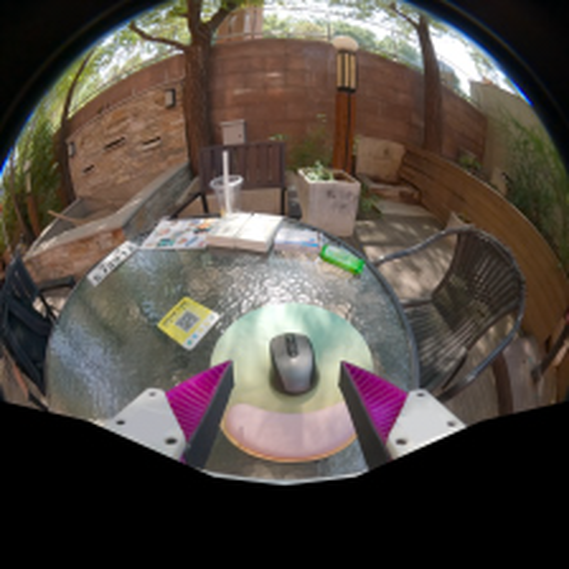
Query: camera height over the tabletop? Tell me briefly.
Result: The camera is at 28.4 cm.
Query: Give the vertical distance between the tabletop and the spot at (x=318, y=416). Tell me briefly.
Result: Its height is 1.6 cm.
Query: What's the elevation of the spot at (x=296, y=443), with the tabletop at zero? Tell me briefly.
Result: Its height is 1.8 cm.
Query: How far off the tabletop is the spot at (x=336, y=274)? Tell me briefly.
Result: Its height is 0.0 cm.
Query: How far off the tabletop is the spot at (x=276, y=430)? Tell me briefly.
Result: Its height is 1.7 cm.
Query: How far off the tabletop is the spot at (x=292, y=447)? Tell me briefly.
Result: It's 1.8 cm up.
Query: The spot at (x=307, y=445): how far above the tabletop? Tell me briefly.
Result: Its height is 1.9 cm.
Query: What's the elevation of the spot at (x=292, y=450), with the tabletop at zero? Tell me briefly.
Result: It's 1.7 cm up.
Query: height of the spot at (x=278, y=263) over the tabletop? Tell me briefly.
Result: Its height is 0.0 cm.
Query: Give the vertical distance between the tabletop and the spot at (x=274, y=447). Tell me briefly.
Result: Its height is 1.7 cm.
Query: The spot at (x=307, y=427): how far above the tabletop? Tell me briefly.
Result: Its height is 1.8 cm.
